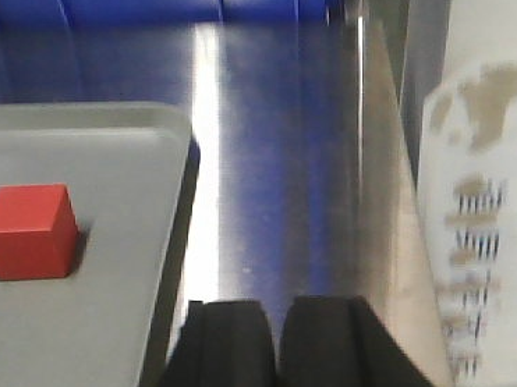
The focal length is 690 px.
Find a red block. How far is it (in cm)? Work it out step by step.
Location: (29, 227)
Endpoints: (26, 185), (30, 278)
Size in the image = sqrt((30 - 26)^2 + (278 - 185)^2) = 93 px
Physical size ≈ 4.8 cm
Depth = focal length * physical size / size in the image = 690 * 4.8 / 93 = 35.6 cm
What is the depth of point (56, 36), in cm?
58.6
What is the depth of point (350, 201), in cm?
40.5
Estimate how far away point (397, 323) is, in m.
0.336
